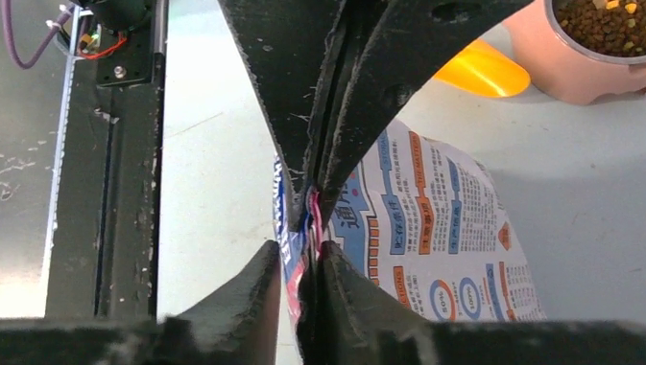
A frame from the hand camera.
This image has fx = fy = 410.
- Okay, the spot at (114, 38) versus the pink feeder at (600, 74): which one's closer to the camera? Answer in JSON.
- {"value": "pink feeder at (600, 74)"}
- What distance is the spot at (66, 75) from the camera at, in centimetres? Roughly is fine. Answer in JSON.
- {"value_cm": 51}
- Depth reading at the spot at (417, 23), in centimetres? Roughly is fine. Answer in JSON.
- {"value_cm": 8}
- How far is the pink feeder at (600, 74) located from the spot at (417, 23), in centimetres? Roughly is fine. Answer in JSON.
- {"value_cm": 42}
- Estimate the camera's range to the spot at (574, 193). In centimetres, please. Roughly is fine. Answer in JSON.
- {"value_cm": 42}
